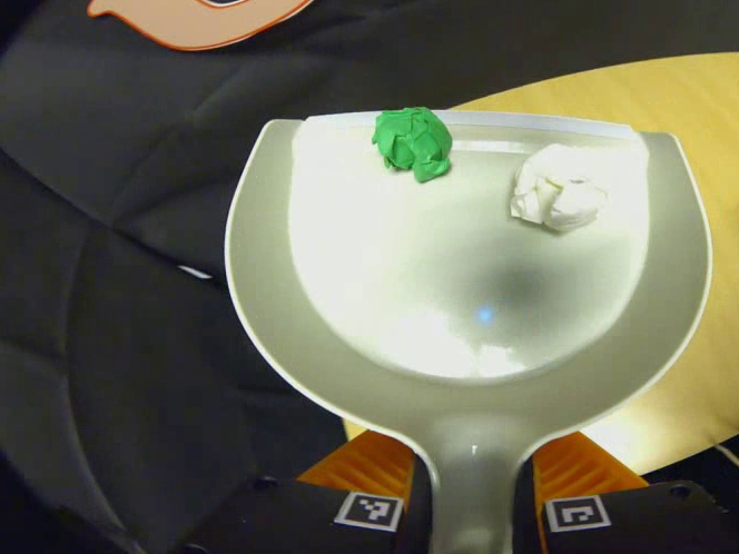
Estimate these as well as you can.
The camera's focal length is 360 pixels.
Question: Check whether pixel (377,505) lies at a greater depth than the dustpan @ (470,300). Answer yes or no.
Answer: no

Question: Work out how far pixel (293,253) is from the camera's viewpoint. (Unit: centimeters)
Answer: Around 16.2 centimeters.

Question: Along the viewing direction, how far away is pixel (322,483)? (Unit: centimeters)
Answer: Somewhere near 8.7 centimeters.

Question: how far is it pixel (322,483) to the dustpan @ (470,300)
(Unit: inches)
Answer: 3.9 inches

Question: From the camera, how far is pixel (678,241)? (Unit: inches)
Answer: Maybe 4.2 inches.

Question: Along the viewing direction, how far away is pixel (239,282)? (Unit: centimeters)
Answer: 13.2 centimeters from the camera.

